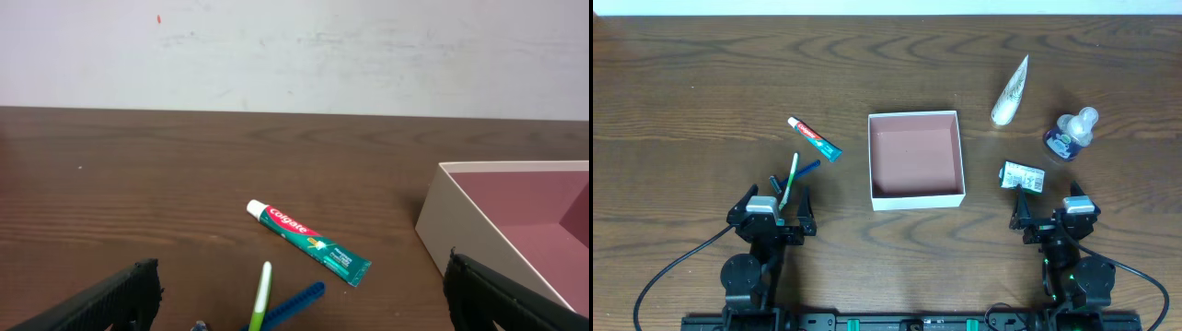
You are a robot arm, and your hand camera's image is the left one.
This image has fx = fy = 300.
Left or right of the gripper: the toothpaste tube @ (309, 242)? right
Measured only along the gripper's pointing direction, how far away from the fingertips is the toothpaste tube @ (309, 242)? about 16.4 cm
